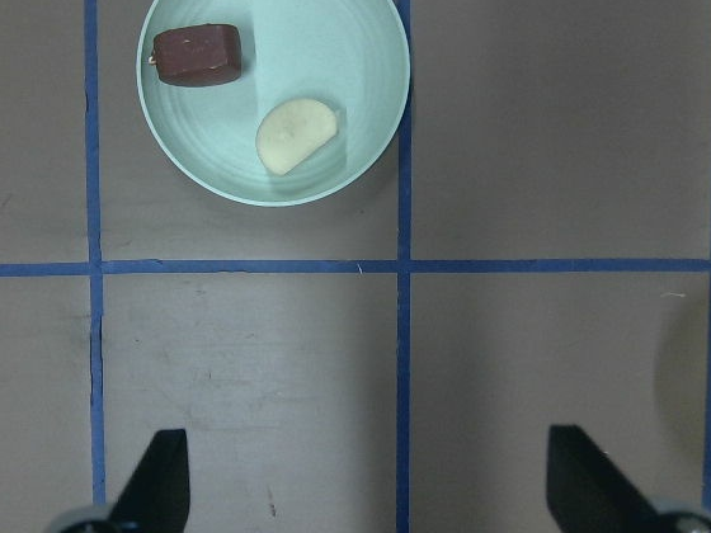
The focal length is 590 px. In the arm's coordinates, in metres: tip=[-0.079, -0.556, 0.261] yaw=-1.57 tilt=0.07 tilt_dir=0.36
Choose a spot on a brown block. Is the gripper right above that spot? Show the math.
Brown block: pixel (197, 55)
Going straight down, the gripper lands at: (344, 292)
Offset right in the picture ~ -0.095 m
Offset up in the picture ~ 0.162 m
Picture right, in the arm's axes = (cos(yaw), sin(yaw)) = (cos(-1.57), sin(-1.57)) = (0.001, -1.000)
Picture up, in the arm's axes = (-sin(yaw), cos(yaw)) = (1.000, 0.001)
Move = offset right * picture right + offset up * picture up = -0.095 * (0.001, -1.000) + 0.162 * (1.000, 0.001) = (0.162, 0.095) m
New position = tip + move = (-0.079, -0.556) + (0.162, 0.095) = (0.083, -0.461) m
Distance to move = sqrt(0.162**2 + 0.095**2) = 0.188 m
Lined up (within 0.02 m)? 0.188 >= 0.02, so no
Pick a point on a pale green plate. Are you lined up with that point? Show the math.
Pale green plate: pixel (328, 13)
Going straight down, the gripper lands at: (344, 292)
Offset right in the picture ~ -0.010 m
Offset up in the picture ~ 0.200 m
Picture right, in the arm's axes = (cos(yaw), sin(yaw)) = (cos(-1.57), sin(-1.57)) = (0.001, -1.000)
Picture up, in the arm's axes = (-sin(yaw), cos(yaw)) = (1.000, 0.001)
Move = offset right * picture right + offset up * picture up = -0.010 * (0.001, -1.000) + 0.200 * (1.000, 0.001) = (0.200, 0.010) m
New position = tip + move = (-0.079, -0.556) + (0.200, 0.010) = (0.121, -0.546) m
Distance to move = sqrt(0.200**2 + 0.010**2) = 0.200 m
Lined up (within 0.02 m)? 0.200 >= 0.02, so no
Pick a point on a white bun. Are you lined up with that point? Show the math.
White bun: pixel (296, 135)
Going straight down, the gripper lands at: (344, 292)
Offset right in the picture ~ -0.034 m
Offset up in the picture ~ 0.115 m
Picture right, in the arm's axes = (cos(yaw), sin(yaw)) = (cos(-1.57), sin(-1.57)) = (0.001, -1.000)
Picture up, in the arm's axes = (-sin(yaw), cos(yaw)) = (1.000, 0.001)
Move = offset right * picture right + offset up * picture up = -0.034 * (0.001, -1.000) + 0.115 * (1.000, 0.001) = (0.115, 0.034) m
New position = tip + move = (-0.079, -0.556) + (0.115, 0.034) = (0.036, -0.522) m
Distance to move = sqrt(0.115**2 + 0.034**2) = 0.120 m
Lined up (within 0.02 m)? 0.120 >= 0.02, so no
